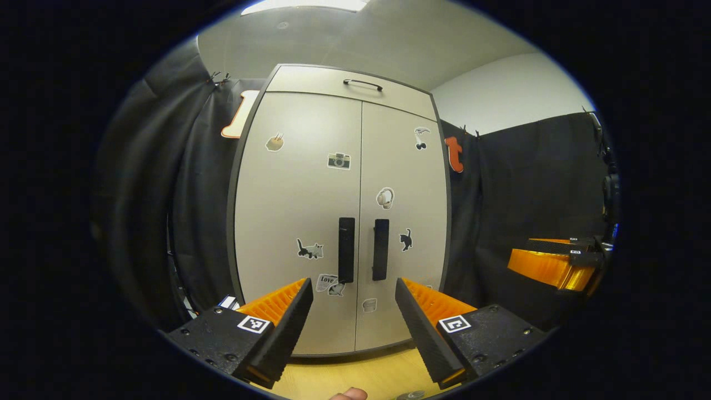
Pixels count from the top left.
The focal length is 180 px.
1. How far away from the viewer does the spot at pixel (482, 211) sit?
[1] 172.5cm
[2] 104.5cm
2
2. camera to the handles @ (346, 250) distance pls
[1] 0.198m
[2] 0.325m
2
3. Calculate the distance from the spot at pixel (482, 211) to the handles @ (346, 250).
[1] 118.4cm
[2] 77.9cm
1
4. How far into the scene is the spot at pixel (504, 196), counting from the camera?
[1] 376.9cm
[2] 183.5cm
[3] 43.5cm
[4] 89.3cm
4
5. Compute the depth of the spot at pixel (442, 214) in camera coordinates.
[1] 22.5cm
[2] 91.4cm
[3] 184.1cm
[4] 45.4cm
4
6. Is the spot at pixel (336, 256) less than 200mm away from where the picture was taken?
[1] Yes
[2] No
2
